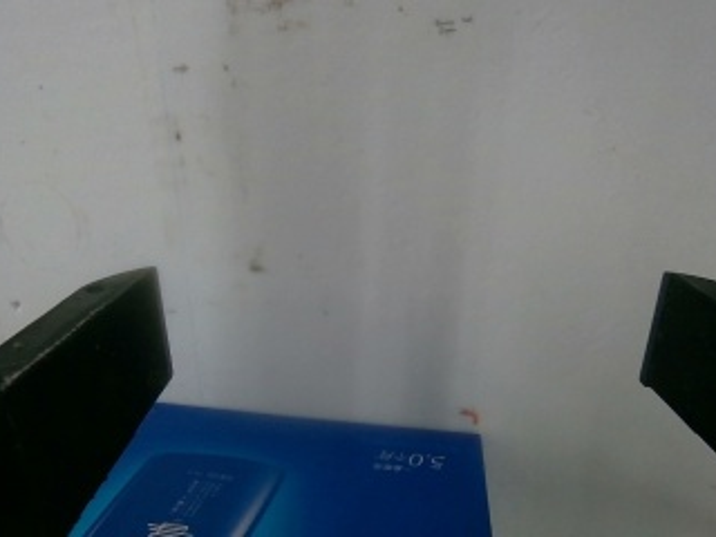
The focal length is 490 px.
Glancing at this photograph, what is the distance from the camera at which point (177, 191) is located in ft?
0.820

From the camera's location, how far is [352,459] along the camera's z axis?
9.14 inches

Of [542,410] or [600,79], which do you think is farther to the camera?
[542,410]

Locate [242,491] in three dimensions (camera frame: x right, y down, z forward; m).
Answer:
(-0.050, 0.097, 0.210)

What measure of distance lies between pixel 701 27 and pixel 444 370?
18.5cm

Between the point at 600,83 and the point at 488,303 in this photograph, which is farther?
the point at 488,303

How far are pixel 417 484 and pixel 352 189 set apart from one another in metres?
0.139

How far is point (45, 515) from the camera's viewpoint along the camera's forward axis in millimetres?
64

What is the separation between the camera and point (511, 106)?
21.4 cm

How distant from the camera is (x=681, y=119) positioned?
20.4 cm

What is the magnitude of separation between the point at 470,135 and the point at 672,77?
3.32 inches

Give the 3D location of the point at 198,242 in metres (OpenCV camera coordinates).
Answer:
(-0.084, -0.014, 0.255)

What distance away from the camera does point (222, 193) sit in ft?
0.808

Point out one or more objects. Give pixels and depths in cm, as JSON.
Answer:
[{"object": "box", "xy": [307, 479], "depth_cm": 21.8}]

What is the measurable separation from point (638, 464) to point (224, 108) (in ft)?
0.897

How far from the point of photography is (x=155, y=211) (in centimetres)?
25.5

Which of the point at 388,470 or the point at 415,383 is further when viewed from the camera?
the point at 415,383

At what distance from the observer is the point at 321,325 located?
0.255m
